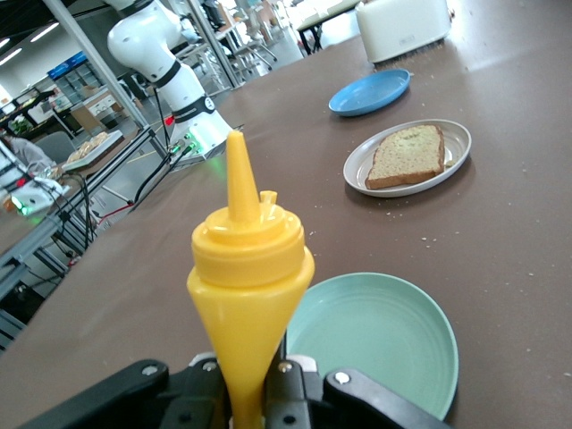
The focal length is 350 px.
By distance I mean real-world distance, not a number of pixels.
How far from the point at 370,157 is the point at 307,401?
1.805 feet

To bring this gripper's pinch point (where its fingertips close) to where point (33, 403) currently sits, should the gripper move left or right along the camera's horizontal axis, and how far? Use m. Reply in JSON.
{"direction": "left", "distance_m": 0.365}

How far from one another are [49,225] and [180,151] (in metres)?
0.745

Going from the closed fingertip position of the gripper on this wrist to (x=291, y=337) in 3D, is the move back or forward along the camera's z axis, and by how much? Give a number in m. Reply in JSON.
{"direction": "forward", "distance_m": 0.224}

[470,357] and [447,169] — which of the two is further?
[447,169]

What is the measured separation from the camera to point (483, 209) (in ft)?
1.397

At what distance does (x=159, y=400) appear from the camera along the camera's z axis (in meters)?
0.102

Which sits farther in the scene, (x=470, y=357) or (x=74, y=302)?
(x=74, y=302)

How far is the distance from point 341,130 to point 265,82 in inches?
31.78

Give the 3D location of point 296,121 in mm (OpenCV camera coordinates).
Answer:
(22, -261, 951)

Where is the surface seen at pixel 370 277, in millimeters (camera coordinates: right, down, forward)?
(92, 69, 387)

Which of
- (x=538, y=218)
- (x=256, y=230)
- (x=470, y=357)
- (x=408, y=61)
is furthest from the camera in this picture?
(x=408, y=61)

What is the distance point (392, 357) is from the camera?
32.6 centimetres

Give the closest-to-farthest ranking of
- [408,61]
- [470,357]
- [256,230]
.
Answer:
1. [256,230]
2. [470,357]
3. [408,61]

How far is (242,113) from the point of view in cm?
125.1

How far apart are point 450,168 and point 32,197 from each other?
163.2 centimetres

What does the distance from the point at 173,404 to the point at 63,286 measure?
0.834 meters

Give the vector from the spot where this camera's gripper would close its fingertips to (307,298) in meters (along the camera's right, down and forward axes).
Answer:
(0.034, 0.038, 0.243)

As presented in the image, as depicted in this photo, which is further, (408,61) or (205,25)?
(205,25)

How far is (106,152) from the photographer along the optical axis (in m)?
1.844

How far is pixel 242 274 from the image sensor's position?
10.4 cm

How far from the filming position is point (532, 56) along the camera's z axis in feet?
2.192

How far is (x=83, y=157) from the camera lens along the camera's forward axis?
1.766m

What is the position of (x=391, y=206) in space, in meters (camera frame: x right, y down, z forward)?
(0.150, -0.015, 0.506)

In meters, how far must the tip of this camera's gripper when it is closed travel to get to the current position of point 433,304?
0.221

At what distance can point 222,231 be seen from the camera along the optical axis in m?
0.107

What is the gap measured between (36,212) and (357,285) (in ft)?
5.262
